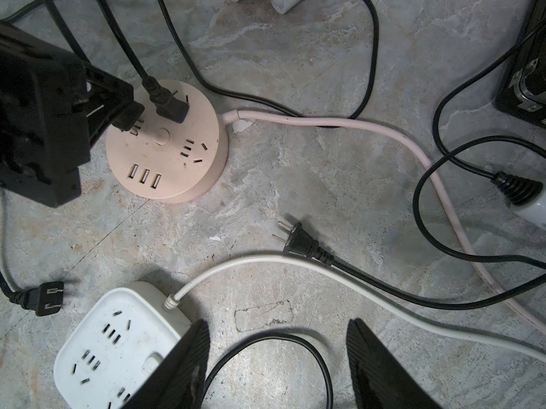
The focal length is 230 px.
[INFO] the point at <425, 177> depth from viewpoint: 21.0 cm
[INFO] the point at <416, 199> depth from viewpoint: 20.9 cm
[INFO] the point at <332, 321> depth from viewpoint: 21.6 cm
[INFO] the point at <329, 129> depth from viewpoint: 23.6 cm
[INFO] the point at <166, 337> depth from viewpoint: 19.2 cm
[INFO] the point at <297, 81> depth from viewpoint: 24.4 cm
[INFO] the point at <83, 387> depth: 19.0 cm
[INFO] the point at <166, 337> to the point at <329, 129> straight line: 23.3 cm
